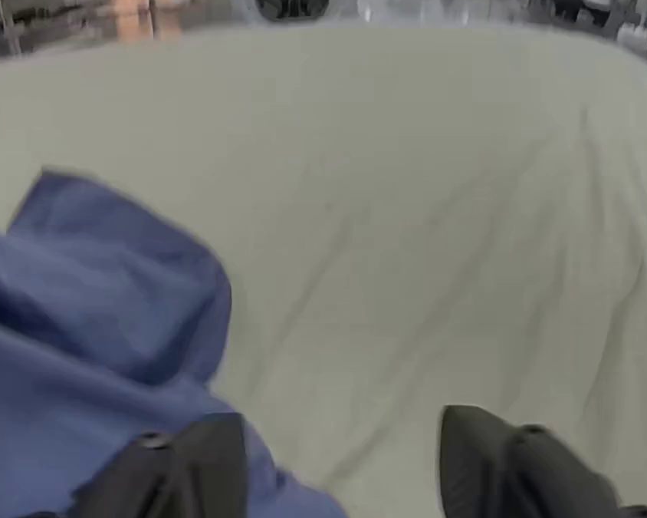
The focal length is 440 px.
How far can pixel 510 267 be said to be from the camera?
0.279 meters

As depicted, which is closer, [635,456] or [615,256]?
[635,456]

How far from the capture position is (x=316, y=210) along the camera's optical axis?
33.1 cm

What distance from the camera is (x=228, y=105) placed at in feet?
1.580

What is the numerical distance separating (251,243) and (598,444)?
253 mm

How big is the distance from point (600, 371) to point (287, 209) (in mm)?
246

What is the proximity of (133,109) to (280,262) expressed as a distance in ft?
1.137

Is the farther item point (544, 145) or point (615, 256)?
point (544, 145)

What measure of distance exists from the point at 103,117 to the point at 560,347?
1.766ft

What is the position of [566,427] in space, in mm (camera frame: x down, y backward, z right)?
(91, -195, 126)

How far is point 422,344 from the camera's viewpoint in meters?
0.241

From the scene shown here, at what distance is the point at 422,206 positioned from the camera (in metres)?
0.332

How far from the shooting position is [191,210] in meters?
0.335

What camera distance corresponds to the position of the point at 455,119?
440 mm

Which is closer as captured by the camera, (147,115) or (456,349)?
(456,349)

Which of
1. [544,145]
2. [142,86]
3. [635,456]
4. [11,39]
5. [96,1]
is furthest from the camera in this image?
[96,1]

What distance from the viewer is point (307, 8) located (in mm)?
1837

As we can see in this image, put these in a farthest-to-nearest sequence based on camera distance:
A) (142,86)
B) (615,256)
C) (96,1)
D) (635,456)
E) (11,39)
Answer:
1. (96,1)
2. (11,39)
3. (142,86)
4. (615,256)
5. (635,456)

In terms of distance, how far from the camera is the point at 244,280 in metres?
0.282

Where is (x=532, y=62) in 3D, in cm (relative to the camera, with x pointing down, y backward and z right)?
(-32.1, -61.4, 34.4)

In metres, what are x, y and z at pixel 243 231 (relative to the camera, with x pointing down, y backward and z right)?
(-0.020, -0.317, -0.059)

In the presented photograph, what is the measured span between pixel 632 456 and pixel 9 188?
1.813ft

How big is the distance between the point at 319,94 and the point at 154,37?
0.502 meters
